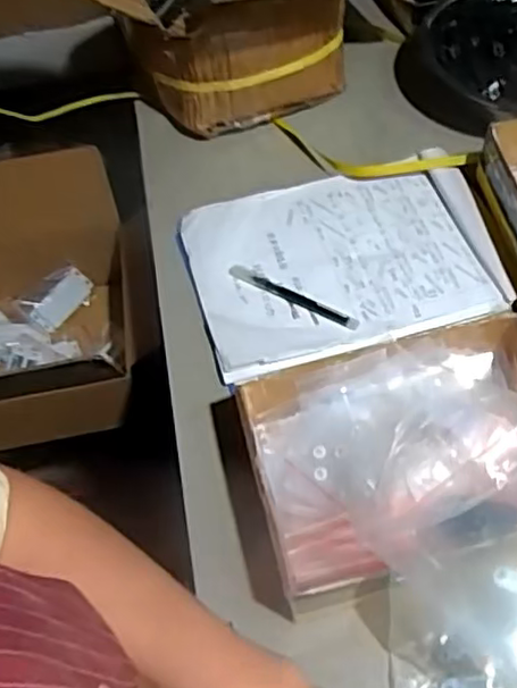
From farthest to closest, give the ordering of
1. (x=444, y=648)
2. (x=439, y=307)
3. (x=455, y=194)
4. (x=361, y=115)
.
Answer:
(x=361, y=115) → (x=455, y=194) → (x=439, y=307) → (x=444, y=648)

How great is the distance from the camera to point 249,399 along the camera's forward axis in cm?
59.2

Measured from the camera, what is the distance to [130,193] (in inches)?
37.09

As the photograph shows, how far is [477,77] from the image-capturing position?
2.442ft

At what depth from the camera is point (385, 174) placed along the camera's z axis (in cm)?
75.9

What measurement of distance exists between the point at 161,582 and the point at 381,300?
0.352 meters

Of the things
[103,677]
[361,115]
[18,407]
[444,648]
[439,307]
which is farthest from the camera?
[18,407]

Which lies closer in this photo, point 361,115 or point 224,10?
point 224,10

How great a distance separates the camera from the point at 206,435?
25.57 inches

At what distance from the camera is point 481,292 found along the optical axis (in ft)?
2.214

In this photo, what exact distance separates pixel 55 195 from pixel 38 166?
0.139 ft

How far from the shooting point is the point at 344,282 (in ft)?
2.281

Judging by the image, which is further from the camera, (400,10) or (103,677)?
(400,10)

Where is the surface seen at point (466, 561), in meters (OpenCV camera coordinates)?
(0.147, 0.153, 0.505)

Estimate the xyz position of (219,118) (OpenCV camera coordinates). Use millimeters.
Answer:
(-44, -257, 814)

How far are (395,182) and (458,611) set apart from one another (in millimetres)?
436

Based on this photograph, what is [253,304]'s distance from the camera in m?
0.693

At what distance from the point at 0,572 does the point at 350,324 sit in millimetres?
417

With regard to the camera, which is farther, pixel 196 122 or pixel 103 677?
pixel 196 122

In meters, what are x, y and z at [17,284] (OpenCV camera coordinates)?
(-0.336, -0.085, 1.035)

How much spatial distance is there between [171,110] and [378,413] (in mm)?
440

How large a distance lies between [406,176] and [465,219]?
0.081 metres

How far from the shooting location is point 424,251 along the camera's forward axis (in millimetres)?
707
